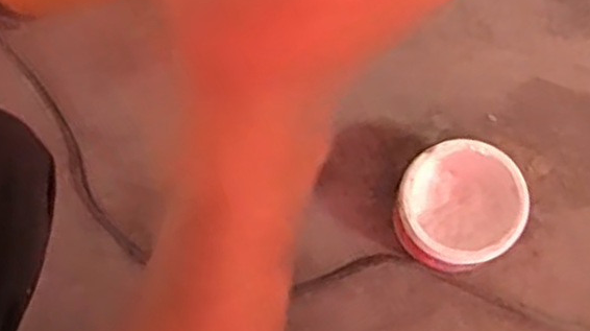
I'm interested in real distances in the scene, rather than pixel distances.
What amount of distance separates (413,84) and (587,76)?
0.171 m

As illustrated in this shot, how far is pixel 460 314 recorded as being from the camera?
0.725 meters

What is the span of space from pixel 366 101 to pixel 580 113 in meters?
0.208

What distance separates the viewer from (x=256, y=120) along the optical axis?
0.827ft

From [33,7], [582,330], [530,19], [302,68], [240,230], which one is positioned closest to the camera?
[302,68]

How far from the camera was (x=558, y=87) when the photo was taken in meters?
0.777

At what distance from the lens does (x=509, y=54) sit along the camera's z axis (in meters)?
0.788

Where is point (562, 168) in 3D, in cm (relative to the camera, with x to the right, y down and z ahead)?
(25.6, 0.3, 75.5)

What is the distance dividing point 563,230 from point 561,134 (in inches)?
3.74

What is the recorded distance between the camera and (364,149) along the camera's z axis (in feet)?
2.514

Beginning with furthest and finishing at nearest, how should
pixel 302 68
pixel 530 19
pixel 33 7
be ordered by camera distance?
pixel 530 19
pixel 33 7
pixel 302 68

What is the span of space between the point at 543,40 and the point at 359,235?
27.2 centimetres

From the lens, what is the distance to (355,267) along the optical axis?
29.01 inches

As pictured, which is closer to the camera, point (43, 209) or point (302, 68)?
point (302, 68)

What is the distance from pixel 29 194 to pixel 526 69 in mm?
500

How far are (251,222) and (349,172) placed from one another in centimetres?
49.6

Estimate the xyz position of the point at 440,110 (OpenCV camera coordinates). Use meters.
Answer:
(0.143, -0.054, 0.775)

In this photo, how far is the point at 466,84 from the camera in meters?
0.781

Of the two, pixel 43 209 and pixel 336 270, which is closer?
pixel 43 209

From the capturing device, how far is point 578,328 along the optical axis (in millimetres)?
712

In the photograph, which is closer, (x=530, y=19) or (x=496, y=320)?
(x=496, y=320)

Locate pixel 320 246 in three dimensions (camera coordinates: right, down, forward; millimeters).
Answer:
(24, 77, 745)

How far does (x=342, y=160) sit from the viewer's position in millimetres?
762
